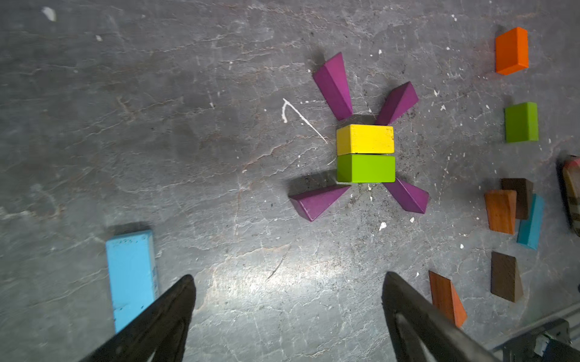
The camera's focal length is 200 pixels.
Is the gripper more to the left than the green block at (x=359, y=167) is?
Yes.
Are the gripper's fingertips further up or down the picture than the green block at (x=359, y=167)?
The gripper's fingertips are further down in the picture.
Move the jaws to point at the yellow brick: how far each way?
Roughly 3.0 inches right and 0.8 inches up.
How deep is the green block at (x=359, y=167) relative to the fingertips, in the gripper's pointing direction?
5.3 inches forward.
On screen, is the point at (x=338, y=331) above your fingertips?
No.
